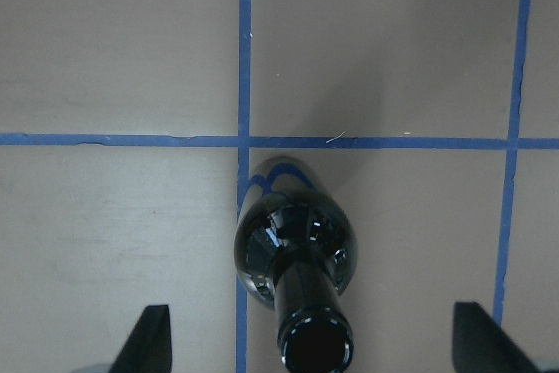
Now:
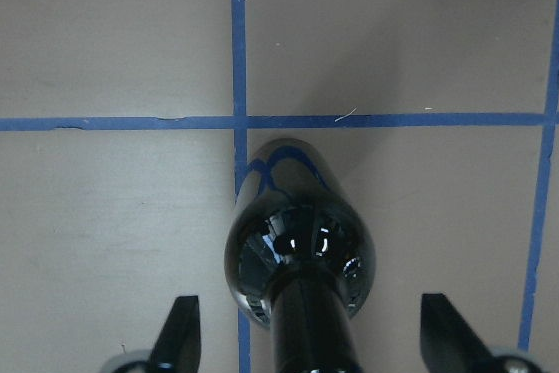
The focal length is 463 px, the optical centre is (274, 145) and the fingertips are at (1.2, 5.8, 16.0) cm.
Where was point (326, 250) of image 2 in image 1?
[318, 237]
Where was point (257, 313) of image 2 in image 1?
[262, 292]
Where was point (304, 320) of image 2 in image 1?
[299, 287]
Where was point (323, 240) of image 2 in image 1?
[316, 230]
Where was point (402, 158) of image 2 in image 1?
[384, 176]
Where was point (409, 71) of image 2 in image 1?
[391, 100]
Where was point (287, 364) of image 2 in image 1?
[287, 321]
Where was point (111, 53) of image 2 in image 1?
[133, 79]
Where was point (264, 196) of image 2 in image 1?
[266, 197]
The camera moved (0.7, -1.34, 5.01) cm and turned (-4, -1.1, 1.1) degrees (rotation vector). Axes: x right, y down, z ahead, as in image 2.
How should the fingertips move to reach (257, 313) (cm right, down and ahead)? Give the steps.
Same point in image 1: (262, 292)
Lens distortion: small
Without the rotation = (262, 292) rotated by (4, 1.1, -1.1) degrees = (274, 257)
Parallax in y = 257 - 313 = -56 px
Pixels from centre = 257 - 145 = 112 px
Depth = (focal length * move down - pixels from centre * move ahead) / parallax = (463 * (-1.34) - 112 * 5.01) / (-56) = (-620.42 - 561.12) / (-56) = -1181.54 / (-56) = 21.1 cm
Right of the camera = (x - centre x) * depth / focal length = (257 - 274) * 21.1 / 463 = -0.8 cm
Down from the camera = (y - centre y) * depth / focal length = (313 - 145) * 21.1 / 463 = 7.7 cm
Offset = (right, down, depth) - fingertips = (-0.8, 7.7, 21.1) - (1.2, 5.8, 16.0) = (-2.0, 1.9, 5.1) cm
Between the fingers? no
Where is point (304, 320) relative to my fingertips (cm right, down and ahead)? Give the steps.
Same point in image 1: (299, 287)
Lens distortion: small
Without the rotation = (299, 287) rotated by (4, 1.1, -1.1) degrees = (310, 252)
Parallax in y = 252 - 320 = -68 px
Pixels from centre = 252 - 145 = 107 px
Depth = (focal length * move down - pixels from centre * move ahead) / parallax = (463 * (-1.34) - 107 * 5.01) / (-68) = (-620.42 - 536.07) / (-68) = -1156.49 / (-68) = 17.0 cm
Right of the camera = (x - centre x) * depth / focal length = (304 - 274) * 17.0 / 463 = 1.1 cm
Down from the camera = (y - centre y) * depth / focal length = (320 - 145) * 17.0 / 463 = 6.4 cm
Offset = (right, down, depth) - fingertips = (1.1, 6.4, 17.0) - (1.2, 5.8, 16.0) = (-0.1, 0.6, 1.0) cm
Between the fingers? maybe
